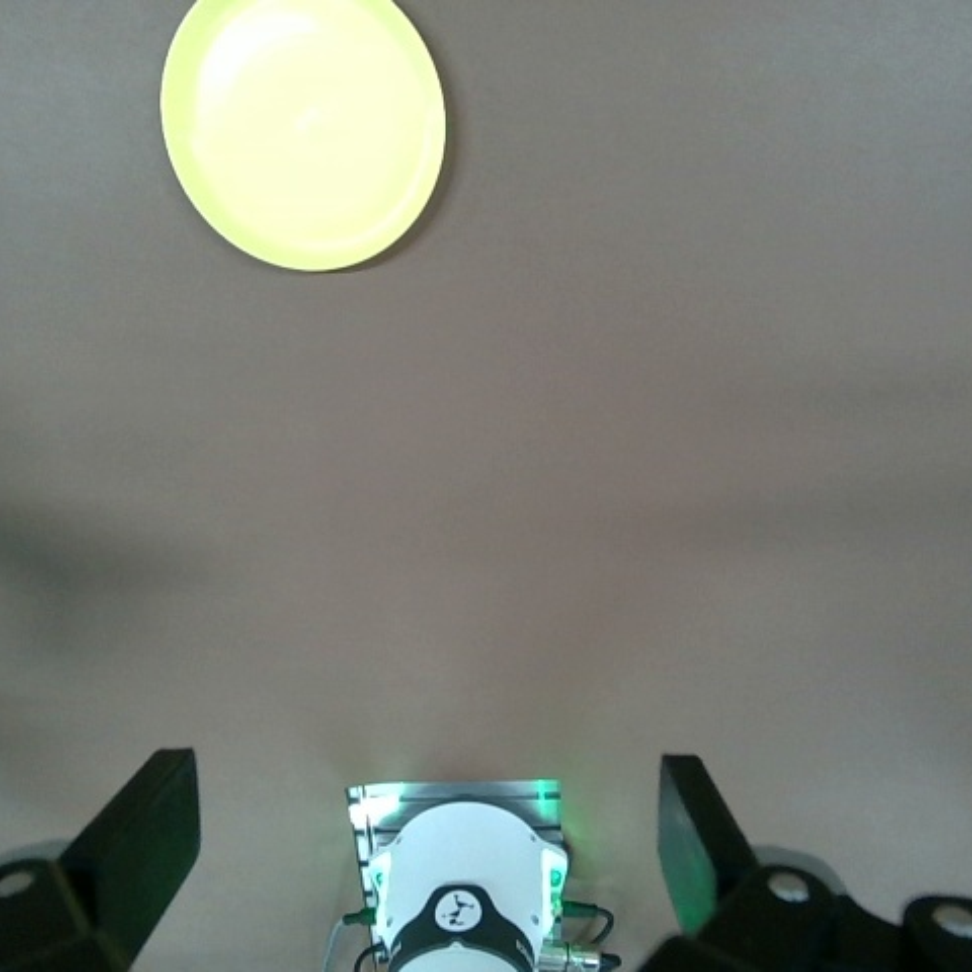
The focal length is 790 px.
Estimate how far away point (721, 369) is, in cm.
57.9
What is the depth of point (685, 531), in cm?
62.7
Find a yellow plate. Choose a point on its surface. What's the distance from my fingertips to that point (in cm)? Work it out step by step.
Where the fingertips would meet: pixel (437, 774), depth ≈ 16.4 cm
Yellow plate: pixel (302, 106), depth ≈ 51.7 cm
Forward = object depth − fingertip depth = 51.7 − 16.4 = 35.3 cm
Right of the fingertips ≈ -11.3 cm
Down from the fingertips ≈ -31.4 cm
Total distance = √(forward² + right² + down²) = √(35.3² + (-11.3)² + (-31.4)²) = 48.6 cm
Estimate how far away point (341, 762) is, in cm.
71.5
